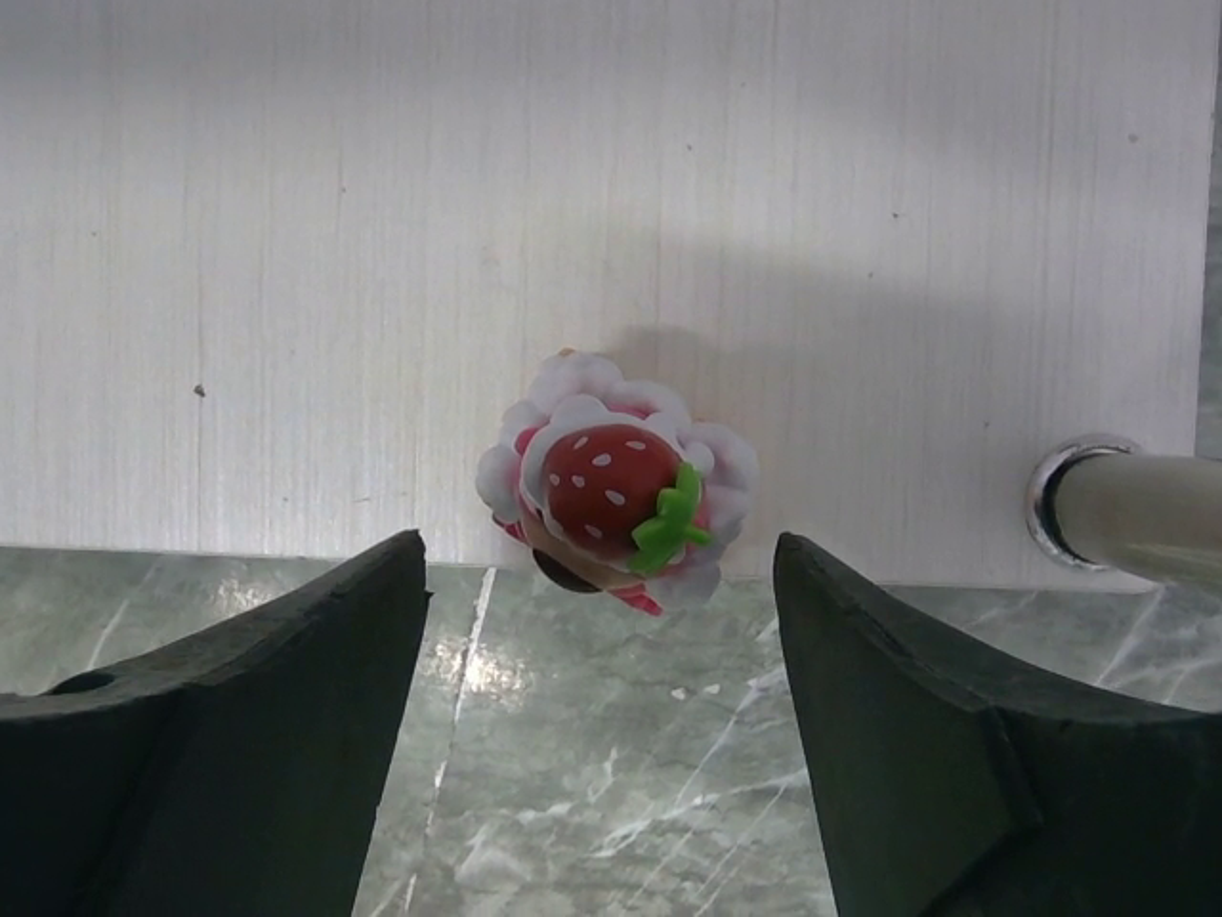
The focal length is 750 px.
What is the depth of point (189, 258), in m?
0.182
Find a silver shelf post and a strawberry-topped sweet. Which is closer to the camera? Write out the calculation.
Silver shelf post: at (1127, 512), depth ≈ 15.4 cm
Strawberry-topped sweet: at (615, 490), depth ≈ 11.1 cm
Compare the depths: 11.1 < 15.4
Answer: strawberry-topped sweet
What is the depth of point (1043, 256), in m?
0.169
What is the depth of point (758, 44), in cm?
17.1
